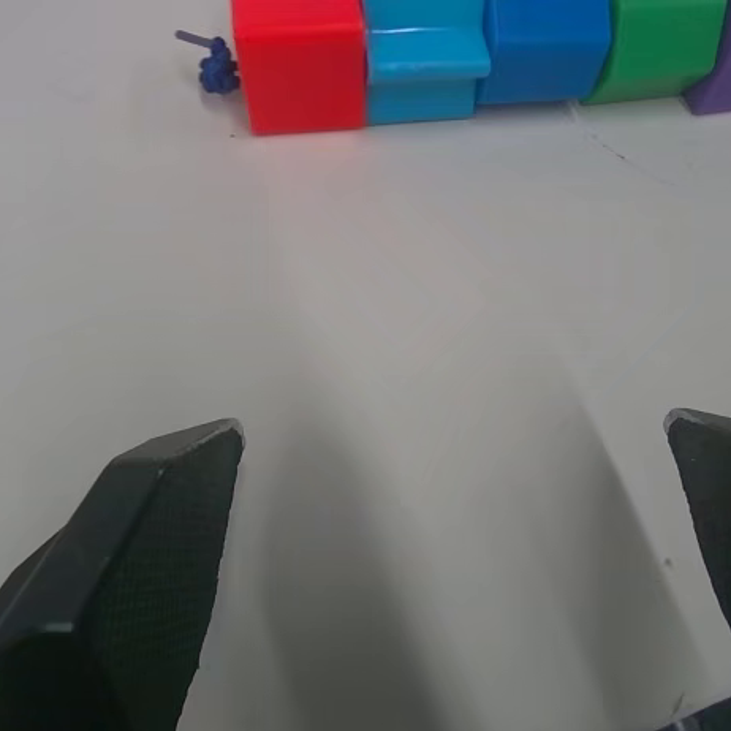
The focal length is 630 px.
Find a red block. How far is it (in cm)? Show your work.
Location: (299, 48)
Edges: (239, 67), (364, 67)
Size in pixels = 364 − 239 = 125 px
Physical size ≈ 2.8 cm
Depth = focal length × physical size / size in pixels = 630 × 2.8 / 125 = 14.1 cm
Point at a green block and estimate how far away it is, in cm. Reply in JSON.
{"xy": [665, 40], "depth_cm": 15.7}
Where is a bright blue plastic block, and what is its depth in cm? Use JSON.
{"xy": [549, 46], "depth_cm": 15.0}
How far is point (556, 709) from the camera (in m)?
0.10
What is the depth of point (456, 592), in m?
0.11
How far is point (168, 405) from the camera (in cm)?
12.3
